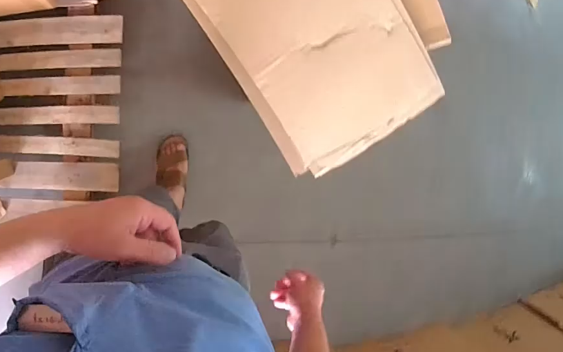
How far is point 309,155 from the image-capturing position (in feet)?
3.499

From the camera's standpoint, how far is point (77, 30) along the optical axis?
41.71 inches

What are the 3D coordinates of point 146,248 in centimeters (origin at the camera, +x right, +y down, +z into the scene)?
(-13.5, 7.5, 38.2)

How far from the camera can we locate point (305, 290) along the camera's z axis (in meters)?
0.665

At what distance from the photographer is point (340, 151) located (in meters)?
1.078

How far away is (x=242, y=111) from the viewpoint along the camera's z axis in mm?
1442

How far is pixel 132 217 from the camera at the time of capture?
392 millimetres

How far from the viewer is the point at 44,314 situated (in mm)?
240

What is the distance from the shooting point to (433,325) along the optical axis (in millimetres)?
1627

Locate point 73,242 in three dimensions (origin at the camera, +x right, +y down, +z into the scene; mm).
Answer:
(-203, 67, 350)

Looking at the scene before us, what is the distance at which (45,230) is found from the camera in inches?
13.47

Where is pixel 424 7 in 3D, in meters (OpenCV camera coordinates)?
(0.477, -0.501, 1.099)
